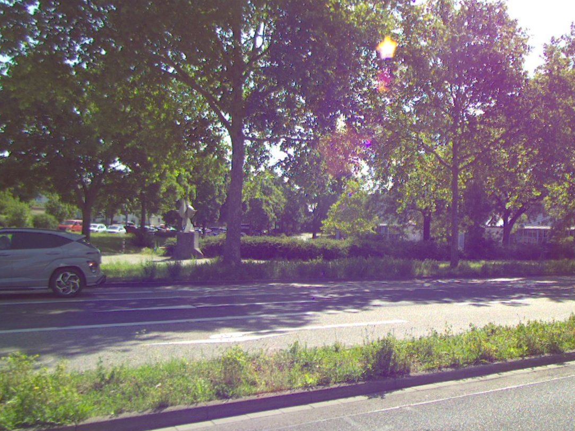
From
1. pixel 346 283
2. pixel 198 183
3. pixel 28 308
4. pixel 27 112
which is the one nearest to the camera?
pixel 28 308

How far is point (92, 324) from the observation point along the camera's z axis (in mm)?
8293

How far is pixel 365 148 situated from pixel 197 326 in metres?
20.9

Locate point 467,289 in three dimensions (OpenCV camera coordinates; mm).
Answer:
(5358, 2115, 15029)

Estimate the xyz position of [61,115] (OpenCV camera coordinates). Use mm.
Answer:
(-13040, -5526, 31755)

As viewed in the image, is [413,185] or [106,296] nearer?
[106,296]

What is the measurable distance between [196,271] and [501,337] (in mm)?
12430

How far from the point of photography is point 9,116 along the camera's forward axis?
31.8m

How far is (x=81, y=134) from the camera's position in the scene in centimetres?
3153

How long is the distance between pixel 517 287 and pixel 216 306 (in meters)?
10.3

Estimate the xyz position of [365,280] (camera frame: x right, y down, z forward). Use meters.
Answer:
(2.70, 2.13, 17.59)

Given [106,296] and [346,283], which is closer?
[106,296]

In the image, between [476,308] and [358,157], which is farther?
[358,157]

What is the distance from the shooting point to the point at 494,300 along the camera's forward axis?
40.7 ft

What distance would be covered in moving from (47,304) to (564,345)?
9270 mm

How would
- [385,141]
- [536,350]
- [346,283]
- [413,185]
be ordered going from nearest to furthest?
[536,350] < [346,283] < [385,141] < [413,185]

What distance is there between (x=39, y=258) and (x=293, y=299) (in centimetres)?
584

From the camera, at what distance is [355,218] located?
2631 inches

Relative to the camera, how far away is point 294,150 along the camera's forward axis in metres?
25.6

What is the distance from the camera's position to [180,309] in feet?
33.3

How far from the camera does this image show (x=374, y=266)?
68.5 ft

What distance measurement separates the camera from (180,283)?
15133 millimetres

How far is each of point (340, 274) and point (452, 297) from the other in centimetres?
687
